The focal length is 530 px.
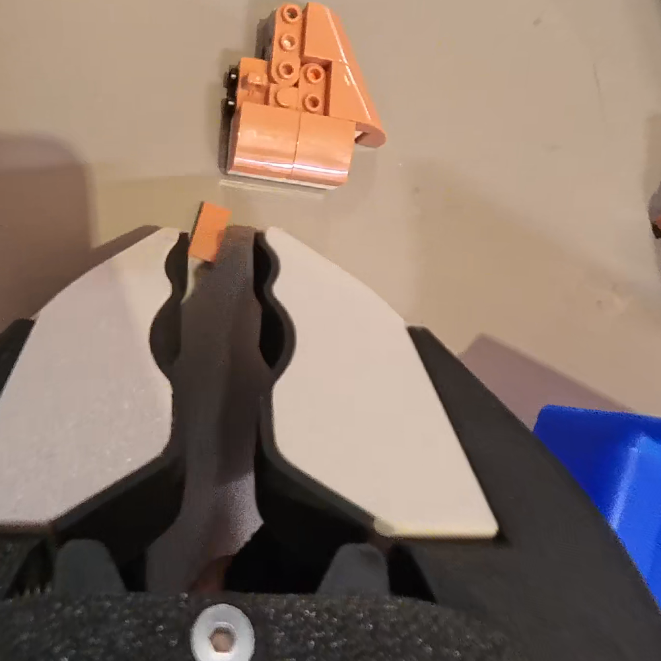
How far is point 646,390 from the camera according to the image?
0.207 metres

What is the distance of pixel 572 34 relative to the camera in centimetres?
19.4

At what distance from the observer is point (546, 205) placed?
190 millimetres

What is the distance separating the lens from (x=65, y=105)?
0.126m

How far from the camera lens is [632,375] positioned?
0.671 ft

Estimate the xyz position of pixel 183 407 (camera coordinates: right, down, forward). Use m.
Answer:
(-0.042, 0.020, 0.142)

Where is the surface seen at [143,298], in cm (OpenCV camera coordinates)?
(-3.6, -0.6, 9.5)

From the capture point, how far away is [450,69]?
17.5 cm

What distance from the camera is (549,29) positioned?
0.624 ft

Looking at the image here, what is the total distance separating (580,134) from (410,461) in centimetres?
16.2

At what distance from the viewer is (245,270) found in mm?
149

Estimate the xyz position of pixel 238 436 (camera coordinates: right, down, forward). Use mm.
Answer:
(-28, 28, 149)

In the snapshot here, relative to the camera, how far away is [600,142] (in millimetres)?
199
